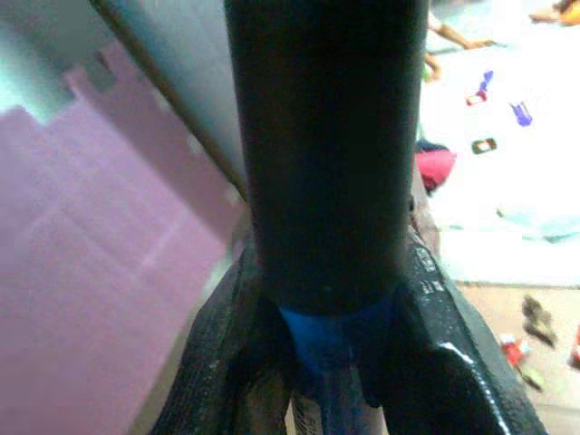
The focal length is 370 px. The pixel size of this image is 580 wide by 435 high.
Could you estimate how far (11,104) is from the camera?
0.453 meters

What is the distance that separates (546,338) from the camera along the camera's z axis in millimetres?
747

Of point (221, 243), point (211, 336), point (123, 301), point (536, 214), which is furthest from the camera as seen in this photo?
point (536, 214)

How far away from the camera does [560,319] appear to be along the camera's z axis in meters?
0.759

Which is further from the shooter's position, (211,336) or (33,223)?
(33,223)

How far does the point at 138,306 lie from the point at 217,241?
196 mm

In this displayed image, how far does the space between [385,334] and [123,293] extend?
0.543m

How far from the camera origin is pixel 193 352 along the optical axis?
0.061m

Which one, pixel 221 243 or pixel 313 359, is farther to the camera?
pixel 221 243

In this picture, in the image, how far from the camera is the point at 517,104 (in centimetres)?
121.8

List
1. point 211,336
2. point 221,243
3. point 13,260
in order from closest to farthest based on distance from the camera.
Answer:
1. point 211,336
2. point 13,260
3. point 221,243

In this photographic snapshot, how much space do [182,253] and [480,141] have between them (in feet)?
3.322

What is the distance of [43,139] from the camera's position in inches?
18.77

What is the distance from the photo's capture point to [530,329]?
2.530 ft

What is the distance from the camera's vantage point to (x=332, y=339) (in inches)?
2.48

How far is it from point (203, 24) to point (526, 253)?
0.857m

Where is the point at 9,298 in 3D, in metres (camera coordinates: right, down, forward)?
(-0.325, 0.098, 0.423)

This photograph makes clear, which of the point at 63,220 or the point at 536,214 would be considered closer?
the point at 63,220

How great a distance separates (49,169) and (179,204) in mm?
206

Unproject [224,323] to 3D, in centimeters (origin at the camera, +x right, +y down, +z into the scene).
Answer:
(-1.1, 1.8, 6.2)

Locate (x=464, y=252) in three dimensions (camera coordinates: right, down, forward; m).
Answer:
(0.444, 0.101, 0.951)

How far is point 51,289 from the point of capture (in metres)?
0.458

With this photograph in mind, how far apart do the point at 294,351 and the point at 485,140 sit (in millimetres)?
1296
